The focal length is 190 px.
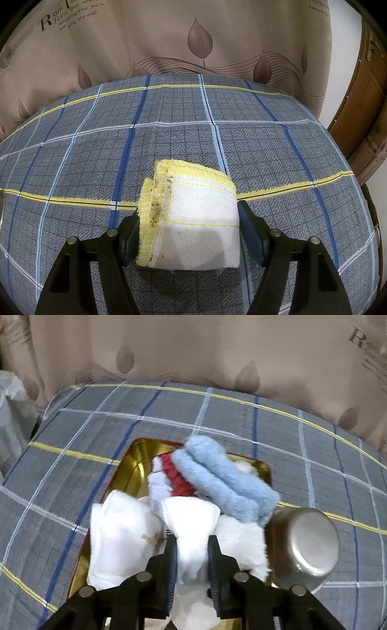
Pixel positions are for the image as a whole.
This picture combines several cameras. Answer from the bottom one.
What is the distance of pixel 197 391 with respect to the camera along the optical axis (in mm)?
387

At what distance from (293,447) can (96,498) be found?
34.2 centimetres

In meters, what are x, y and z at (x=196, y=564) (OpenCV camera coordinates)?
(0.002, 0.054, 0.102)

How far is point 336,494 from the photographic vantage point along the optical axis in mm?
270

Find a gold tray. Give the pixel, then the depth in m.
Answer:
[135, 464], 0.242 m

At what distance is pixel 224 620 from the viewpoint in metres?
0.15

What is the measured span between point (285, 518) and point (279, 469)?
105 mm

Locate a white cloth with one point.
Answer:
(190, 532)

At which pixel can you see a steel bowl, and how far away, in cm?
(304, 547), 16.9 cm

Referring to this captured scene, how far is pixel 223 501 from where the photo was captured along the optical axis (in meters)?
0.16

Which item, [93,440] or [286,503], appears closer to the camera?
[286,503]

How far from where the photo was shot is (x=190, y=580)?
0.327 ft

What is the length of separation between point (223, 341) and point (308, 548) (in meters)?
0.37

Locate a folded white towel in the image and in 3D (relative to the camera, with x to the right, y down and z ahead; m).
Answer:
(119, 539), at (-0.058, 0.051, 0.133)

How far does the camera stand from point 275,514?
0.23m

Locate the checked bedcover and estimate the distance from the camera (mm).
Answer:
[76, 436], 294 mm

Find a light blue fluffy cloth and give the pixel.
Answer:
(224,483)

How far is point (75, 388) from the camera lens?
405 millimetres

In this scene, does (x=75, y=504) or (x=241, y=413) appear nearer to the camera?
(x=75, y=504)

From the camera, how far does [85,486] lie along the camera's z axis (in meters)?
0.23

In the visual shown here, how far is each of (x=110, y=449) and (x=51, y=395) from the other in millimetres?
319

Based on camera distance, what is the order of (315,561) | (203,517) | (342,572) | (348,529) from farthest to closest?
1. (348,529)
2. (342,572)
3. (315,561)
4. (203,517)

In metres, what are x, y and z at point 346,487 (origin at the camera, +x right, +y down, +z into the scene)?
(0.301, 0.023, 0.282)
